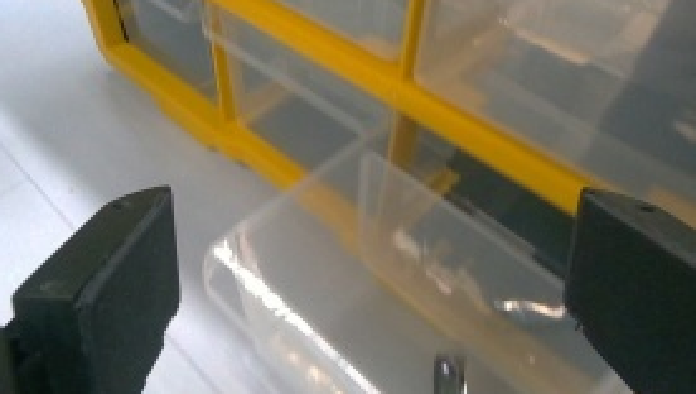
<question>Which of the spot at column 561, row 109 and the spot at column 157, row 54 is the camera farther from?</question>
<answer>spot at column 157, row 54</answer>
<question>Estimate the camera's range to the spot at column 210, row 200. Answer in cm.</question>
<answer>32.2</answer>
<question>At what distance from the camera does the spot at column 104, row 16 appear in cm?</question>
<answer>36.2</answer>
